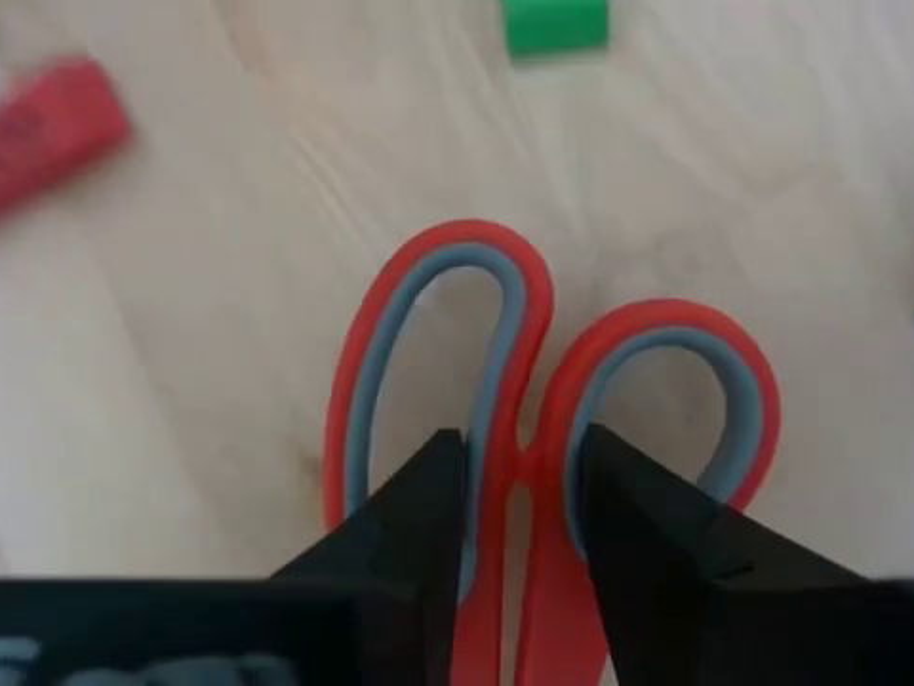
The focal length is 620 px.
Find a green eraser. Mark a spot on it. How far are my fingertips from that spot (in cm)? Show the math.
Where the fingertips would meet: at (516, 451), depth: about 10.9 cm
Green eraser: at (574, 35), depth: about 11.8 cm
Forward = object depth - fingertip depth = 11.8 - 10.9 = 0.9 cm
Right of the fingertips: about 1.2 cm
Down from the fingertips: about -7.8 cm
Straight-line distance = sqrt(forward^2 + right^2 + down^2) = sqrt(0.9^2 + 1.2^2 + (-7.8)^2) = 7.9 cm
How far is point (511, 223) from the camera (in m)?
0.121
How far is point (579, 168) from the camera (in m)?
0.120
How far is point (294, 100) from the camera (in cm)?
12.6
